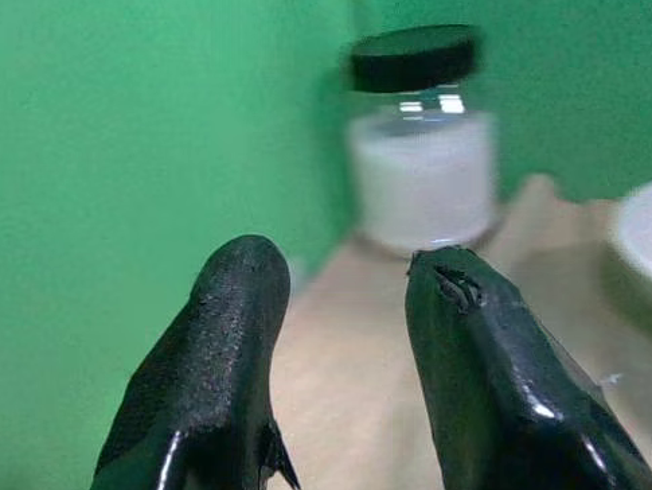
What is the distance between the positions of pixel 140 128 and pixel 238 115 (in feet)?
0.254

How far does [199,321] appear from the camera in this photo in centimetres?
7.1

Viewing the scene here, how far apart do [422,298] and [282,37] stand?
309 mm

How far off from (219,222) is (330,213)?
124mm

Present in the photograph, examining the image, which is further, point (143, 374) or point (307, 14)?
point (307, 14)

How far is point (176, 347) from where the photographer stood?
68mm

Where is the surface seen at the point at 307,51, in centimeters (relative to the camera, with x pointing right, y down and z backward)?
(-1.4, -13.9, -38.6)

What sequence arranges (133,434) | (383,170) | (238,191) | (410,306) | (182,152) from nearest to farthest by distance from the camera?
(133,434) < (410,306) < (182,152) < (238,191) < (383,170)

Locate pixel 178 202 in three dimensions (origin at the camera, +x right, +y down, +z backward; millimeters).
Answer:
(-82, -23, -298)

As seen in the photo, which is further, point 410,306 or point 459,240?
point 459,240

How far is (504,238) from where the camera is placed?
0.390m

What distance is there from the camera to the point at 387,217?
407 mm

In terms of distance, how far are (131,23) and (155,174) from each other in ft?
0.247

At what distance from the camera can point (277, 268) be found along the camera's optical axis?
0.304 feet

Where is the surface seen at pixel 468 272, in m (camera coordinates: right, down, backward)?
(0.021, 0.004, -0.081)

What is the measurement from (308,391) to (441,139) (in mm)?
189

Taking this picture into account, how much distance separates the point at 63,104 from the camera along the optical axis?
0.759ft

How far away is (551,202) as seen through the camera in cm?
43.5

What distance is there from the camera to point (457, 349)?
2.97 inches

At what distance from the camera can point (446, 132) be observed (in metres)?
0.375

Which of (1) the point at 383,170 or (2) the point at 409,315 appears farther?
(1) the point at 383,170

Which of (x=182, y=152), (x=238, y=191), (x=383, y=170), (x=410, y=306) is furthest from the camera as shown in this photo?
(x=383, y=170)

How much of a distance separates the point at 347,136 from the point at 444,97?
78 mm
